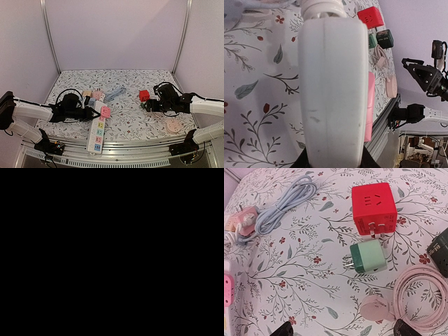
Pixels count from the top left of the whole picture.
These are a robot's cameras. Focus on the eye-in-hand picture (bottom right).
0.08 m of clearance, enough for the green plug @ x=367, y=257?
Yes.
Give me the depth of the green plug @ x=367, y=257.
18.0 cm.
